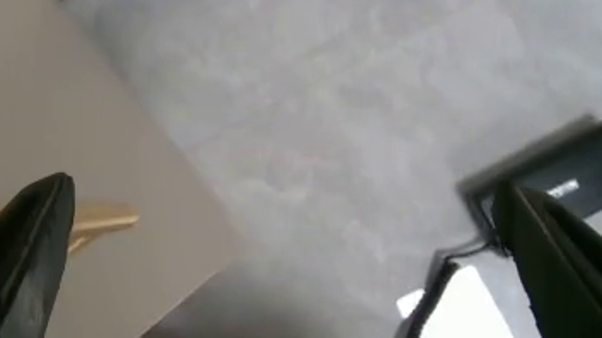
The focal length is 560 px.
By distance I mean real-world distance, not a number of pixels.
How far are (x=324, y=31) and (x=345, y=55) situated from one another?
0.041m

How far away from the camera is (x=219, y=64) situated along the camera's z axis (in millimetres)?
747

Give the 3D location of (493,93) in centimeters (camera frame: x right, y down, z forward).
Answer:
(24.5, -9.6, 75.1)

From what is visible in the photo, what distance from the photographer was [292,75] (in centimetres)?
75.1

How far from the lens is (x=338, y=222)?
75.3 centimetres

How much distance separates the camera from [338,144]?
2.450ft

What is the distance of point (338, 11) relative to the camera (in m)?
0.750

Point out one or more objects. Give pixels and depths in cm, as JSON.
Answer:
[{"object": "floor", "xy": [386, 74], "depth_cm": 75.1}]

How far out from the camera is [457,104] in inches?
29.56

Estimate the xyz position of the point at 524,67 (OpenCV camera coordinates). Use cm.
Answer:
(28.2, -12.8, 75.0)

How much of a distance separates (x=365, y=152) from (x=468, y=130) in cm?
13.4

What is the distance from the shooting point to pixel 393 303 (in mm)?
762

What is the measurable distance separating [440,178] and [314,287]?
22.1 centimetres

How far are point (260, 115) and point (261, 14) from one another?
0.431 ft

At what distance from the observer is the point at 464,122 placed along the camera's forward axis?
0.752 metres
